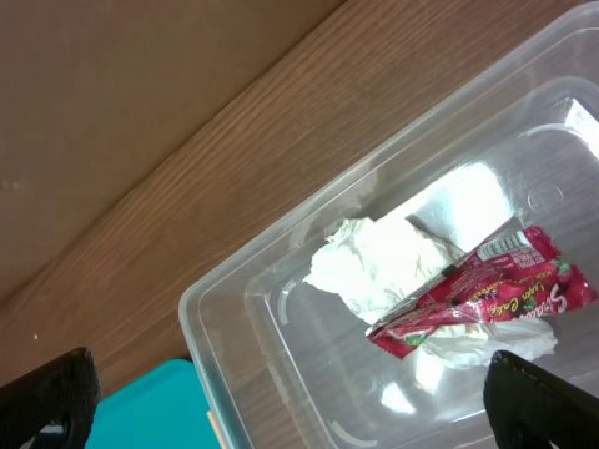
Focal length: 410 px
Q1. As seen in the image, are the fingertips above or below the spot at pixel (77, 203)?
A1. below

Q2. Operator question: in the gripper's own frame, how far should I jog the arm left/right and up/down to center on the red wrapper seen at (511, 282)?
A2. right by 0.135 m, then down by 0.065 m

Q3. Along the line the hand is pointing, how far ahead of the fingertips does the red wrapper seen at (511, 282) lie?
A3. ~0.139 m

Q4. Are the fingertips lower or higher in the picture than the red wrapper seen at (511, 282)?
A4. lower

